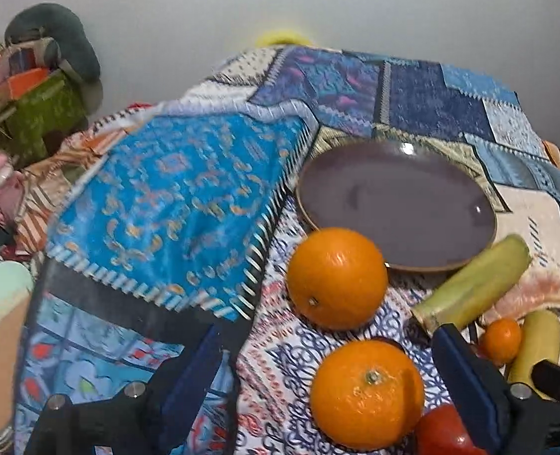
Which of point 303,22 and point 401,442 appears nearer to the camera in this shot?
point 401,442

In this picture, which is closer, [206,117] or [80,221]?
[80,221]

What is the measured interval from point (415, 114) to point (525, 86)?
4.829 feet

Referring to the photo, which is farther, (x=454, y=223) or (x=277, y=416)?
(x=454, y=223)

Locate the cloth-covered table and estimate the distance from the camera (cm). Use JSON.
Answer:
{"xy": [167, 202], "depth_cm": 25.4}

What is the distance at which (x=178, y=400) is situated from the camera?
0.07 meters

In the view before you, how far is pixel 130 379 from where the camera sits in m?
0.17

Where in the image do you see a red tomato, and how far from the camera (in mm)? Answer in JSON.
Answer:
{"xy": [446, 446], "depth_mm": 103}

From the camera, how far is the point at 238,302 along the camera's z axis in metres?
0.21

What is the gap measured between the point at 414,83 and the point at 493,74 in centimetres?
117.1

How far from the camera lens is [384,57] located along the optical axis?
581 millimetres

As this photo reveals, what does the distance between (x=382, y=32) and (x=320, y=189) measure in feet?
4.01

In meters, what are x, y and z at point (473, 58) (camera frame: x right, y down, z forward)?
(0.909, -0.867, 1.119)

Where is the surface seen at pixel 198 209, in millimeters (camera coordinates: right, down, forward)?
(-69, -16, 255)

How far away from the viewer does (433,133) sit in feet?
1.37

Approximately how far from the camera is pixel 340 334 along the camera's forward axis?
19.4cm

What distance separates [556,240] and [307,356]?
306 mm

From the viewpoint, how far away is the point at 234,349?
0.17 meters

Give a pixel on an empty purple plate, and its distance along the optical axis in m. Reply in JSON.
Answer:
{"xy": [396, 202], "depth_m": 0.282}

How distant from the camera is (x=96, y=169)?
0.936 ft

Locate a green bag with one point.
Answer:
(28, 107)
